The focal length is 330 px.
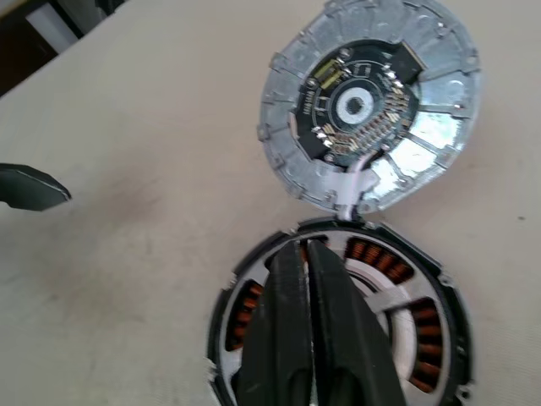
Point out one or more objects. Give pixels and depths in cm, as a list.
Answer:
- lid [371,102]: 13.5 cm

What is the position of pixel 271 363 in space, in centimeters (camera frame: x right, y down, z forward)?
(0.1, 3.0, 6.1)

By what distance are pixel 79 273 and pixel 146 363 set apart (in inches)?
3.61

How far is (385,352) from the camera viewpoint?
6.4 cm

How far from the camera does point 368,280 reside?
122 millimetres

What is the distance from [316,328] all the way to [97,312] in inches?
6.59

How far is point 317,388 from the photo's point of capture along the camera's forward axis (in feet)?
0.213

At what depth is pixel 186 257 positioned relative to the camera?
190 mm

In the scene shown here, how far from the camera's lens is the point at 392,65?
0.424ft

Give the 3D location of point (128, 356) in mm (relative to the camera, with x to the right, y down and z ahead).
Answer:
(-70, 79, 166)

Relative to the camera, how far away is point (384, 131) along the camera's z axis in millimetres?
131

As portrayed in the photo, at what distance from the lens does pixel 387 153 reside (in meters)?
0.129

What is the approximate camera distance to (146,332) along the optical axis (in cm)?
17.0

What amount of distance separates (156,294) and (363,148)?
5.20 inches

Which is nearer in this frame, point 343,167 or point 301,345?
point 301,345

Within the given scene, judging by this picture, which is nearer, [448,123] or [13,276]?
[448,123]

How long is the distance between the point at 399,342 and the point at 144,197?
19.3 centimetres

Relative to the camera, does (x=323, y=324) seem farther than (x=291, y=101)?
No
